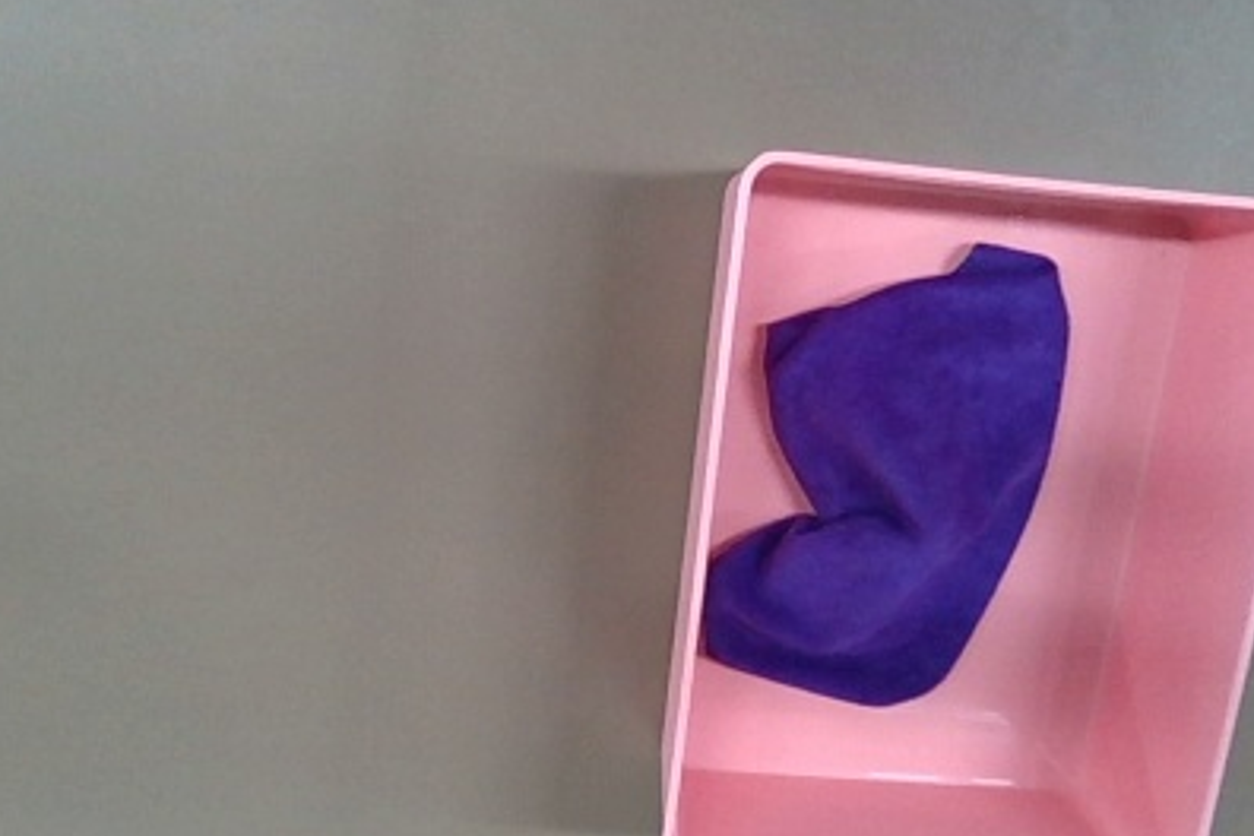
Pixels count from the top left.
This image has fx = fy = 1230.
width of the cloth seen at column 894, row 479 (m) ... 0.128
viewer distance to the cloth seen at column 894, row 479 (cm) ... 54.5
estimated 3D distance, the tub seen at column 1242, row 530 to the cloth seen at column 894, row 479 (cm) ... 14.6
